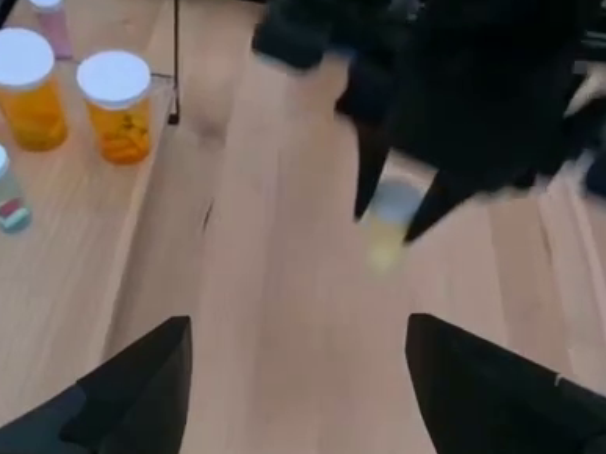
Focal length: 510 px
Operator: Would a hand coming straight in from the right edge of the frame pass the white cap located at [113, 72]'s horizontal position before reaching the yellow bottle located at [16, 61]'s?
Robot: yes
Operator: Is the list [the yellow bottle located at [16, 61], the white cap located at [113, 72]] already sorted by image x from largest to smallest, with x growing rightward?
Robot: no
